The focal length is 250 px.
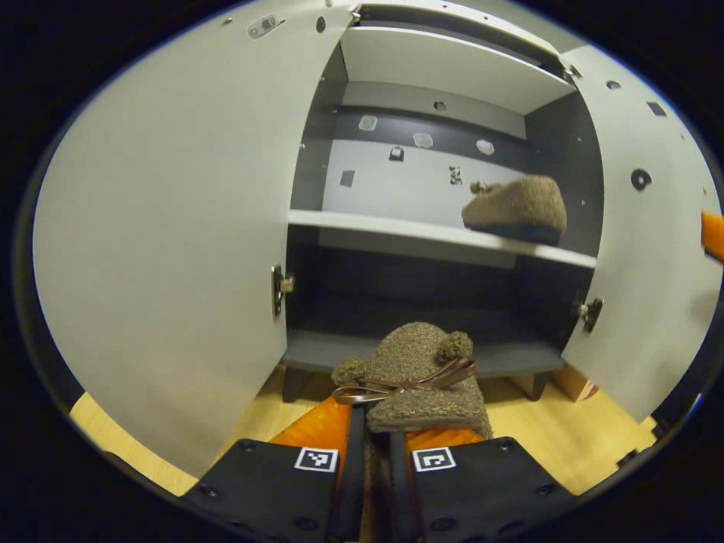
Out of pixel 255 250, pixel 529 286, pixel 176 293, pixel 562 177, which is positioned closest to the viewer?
pixel 176 293

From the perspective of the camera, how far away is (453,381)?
104mm

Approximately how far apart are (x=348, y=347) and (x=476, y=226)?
27.0 cm

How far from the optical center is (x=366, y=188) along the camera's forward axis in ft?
1.702

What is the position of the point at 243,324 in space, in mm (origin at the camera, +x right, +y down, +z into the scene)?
(-100, 50, 182)

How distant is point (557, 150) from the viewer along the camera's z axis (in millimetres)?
330

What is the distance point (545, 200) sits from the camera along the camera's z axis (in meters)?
0.193

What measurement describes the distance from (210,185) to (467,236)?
0.251 meters

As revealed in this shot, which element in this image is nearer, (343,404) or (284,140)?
(343,404)

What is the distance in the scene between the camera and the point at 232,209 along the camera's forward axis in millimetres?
147

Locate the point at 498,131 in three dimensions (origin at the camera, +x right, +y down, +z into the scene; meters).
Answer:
(0.346, -0.415, 0.449)

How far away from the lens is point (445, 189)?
512mm

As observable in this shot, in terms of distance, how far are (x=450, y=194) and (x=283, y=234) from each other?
0.425 metres

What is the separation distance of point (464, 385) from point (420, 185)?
0.505 m

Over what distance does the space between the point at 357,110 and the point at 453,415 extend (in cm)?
62.9

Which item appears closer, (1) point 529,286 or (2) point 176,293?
(2) point 176,293

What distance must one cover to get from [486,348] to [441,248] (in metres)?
0.267

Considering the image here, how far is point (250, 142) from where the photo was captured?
0.143 meters

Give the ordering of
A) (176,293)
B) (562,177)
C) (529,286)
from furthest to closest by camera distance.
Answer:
(529,286)
(562,177)
(176,293)

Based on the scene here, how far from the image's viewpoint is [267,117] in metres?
0.149

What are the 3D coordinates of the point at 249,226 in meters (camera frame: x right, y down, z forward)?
(-0.091, -0.041, 0.176)

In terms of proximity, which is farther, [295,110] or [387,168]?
[387,168]

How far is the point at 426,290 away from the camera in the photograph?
536mm
